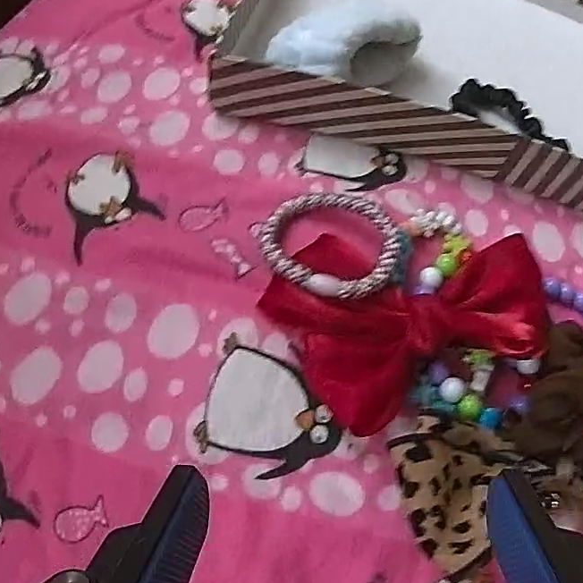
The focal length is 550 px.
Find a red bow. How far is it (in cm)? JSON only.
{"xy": [364, 350], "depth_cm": 19.4}
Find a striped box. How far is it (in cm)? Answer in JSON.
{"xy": [250, 88], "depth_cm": 23.1}
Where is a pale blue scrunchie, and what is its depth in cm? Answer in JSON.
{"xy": [364, 40], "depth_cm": 23.3}
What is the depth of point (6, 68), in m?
0.232
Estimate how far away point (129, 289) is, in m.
0.204
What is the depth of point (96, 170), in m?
0.223
